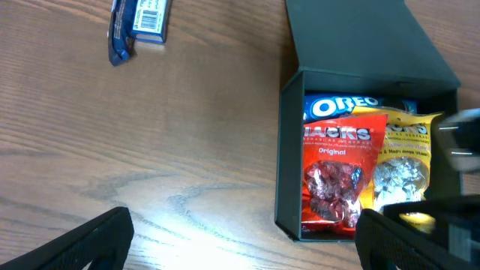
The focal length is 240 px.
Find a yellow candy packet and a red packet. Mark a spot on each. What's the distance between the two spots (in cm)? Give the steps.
Yellow candy packet: at (400, 180), depth ≈ 29.3 cm
Red packet: at (342, 139), depth ≈ 28.6 cm
Offset in the image plane ≈ 8.9 cm
Depth offset = 29.3 − 28.6 = 0.7 cm
Distance = √(offset in the image plane² + depth offset²) = √(8.9² + 0.7²) = 8.9 cm
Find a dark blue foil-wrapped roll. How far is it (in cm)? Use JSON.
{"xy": [121, 37], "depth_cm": 29.7}
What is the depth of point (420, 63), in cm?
29.2
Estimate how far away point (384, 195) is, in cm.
29.2
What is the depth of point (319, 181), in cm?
28.0
